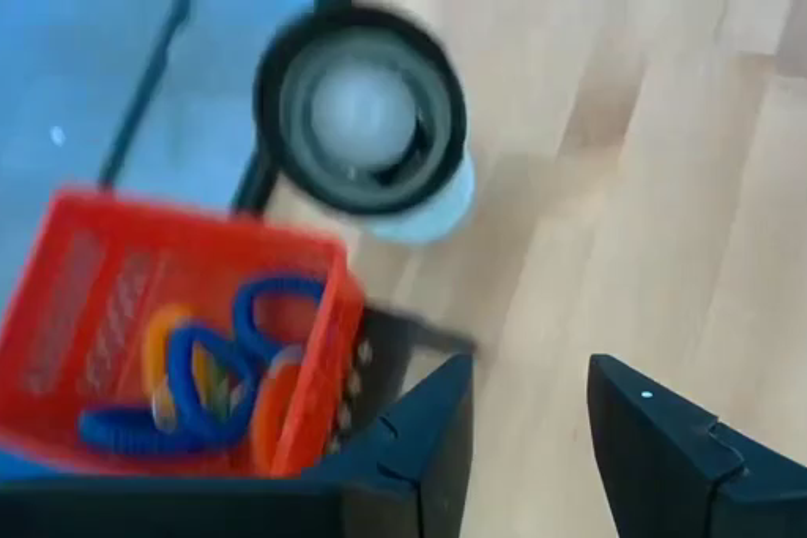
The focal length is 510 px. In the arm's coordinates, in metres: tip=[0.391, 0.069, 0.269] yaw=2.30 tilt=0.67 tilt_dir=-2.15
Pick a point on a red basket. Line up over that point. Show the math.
Red basket: at (82, 316)
Going straight down, the gripper lands at: (576, 421)
Offset right in the image: about -0.234 m
Offset up in the image: about 0.047 m
Image right, in the arm's axes = (cos(yaw), sin(yaw)) = (cos(2.30), sin(2.30)) = (-0.666, 0.746)
Image up, in the arm's axes = (-sin(yaw), cos(yaw)) = (-0.746, -0.666)
Move = offset right * image right + offset up * image up = -0.234 * (-0.666, 0.746) + 0.047 * (-0.746, -0.666) = (0.121, -0.206) m
Target = tip + move = (0.391, 0.069) + (0.121, -0.206) = (0.512, -0.137) m
Length of the move = sqrt(0.121^2 + (-0.206)^2) = 0.239 m
Lined up before the move (within 0.02 m)? 0.239 >= 0.02, so no
